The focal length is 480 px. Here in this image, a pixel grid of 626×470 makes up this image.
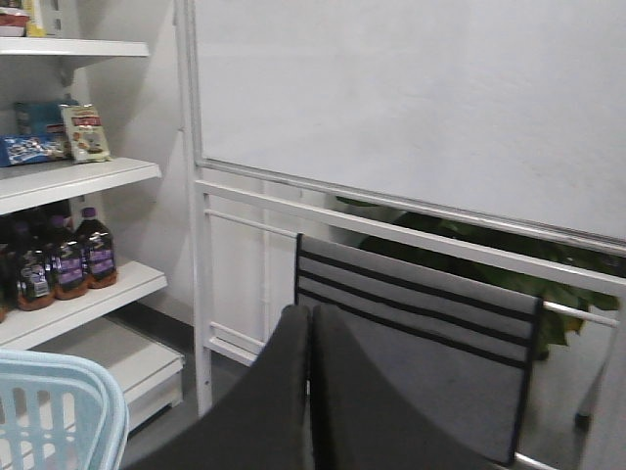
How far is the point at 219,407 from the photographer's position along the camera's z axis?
0.07 metres

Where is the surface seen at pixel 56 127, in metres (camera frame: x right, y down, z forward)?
(-0.662, -0.241, 1.274)

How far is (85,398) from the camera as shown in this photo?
12.95 inches

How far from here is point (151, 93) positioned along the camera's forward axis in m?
1.45

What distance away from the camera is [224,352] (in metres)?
1.07

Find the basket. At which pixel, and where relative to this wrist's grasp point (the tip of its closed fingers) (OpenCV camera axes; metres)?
(55, 412), offset (-0.189, 0.114, 0.243)

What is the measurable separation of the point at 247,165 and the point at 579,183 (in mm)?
534

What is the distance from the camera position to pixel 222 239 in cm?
145.7

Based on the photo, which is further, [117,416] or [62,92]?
[62,92]

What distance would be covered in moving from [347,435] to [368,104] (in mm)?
685

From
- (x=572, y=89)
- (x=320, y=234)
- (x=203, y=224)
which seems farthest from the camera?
(x=320, y=234)

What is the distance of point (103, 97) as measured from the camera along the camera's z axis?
5.169ft

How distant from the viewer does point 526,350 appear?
674 mm

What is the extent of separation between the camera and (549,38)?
57.0 centimetres

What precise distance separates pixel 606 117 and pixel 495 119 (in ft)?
0.40

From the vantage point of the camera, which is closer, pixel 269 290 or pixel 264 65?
pixel 264 65

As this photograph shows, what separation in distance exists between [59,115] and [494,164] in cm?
112.0

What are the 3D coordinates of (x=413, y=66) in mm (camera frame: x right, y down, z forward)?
(141, -210, 664)
